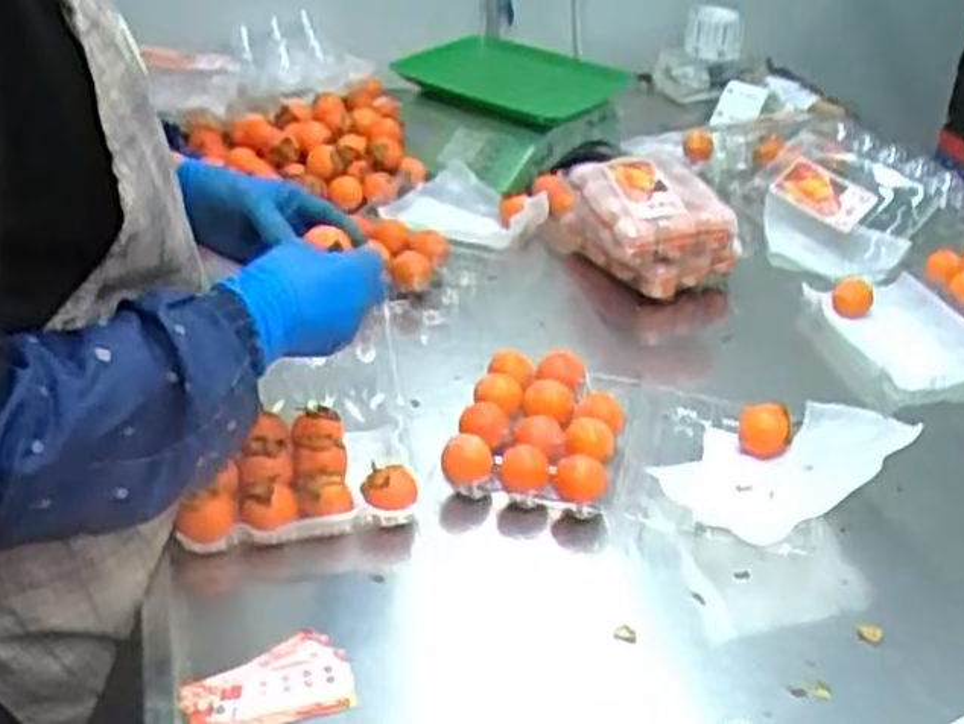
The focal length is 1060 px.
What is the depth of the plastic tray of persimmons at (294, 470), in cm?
86.2
